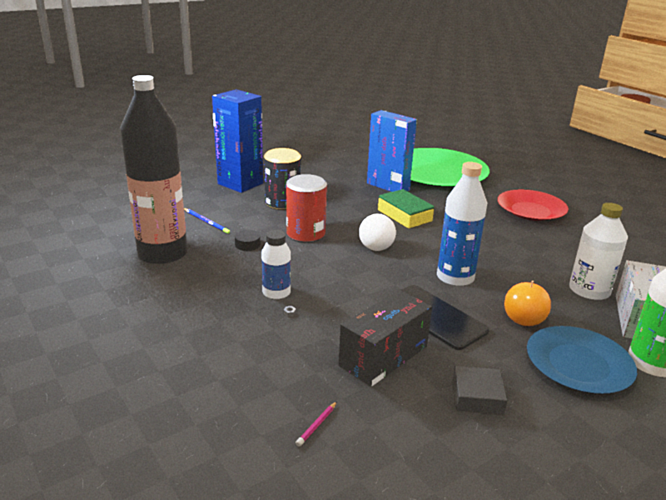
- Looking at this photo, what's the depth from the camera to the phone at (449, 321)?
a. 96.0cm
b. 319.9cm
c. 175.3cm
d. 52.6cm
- a. 96.0cm
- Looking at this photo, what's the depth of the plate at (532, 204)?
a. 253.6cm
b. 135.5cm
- b. 135.5cm
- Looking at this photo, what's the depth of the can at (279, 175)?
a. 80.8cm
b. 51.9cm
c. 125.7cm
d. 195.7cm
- c. 125.7cm
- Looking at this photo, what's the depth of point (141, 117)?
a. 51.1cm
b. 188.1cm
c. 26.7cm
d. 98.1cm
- d. 98.1cm
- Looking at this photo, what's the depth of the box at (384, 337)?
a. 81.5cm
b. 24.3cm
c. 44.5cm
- a. 81.5cm
